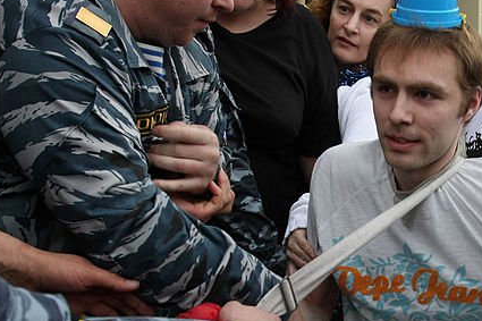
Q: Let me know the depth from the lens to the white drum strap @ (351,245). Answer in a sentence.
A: I'd estimate 1.72 m.
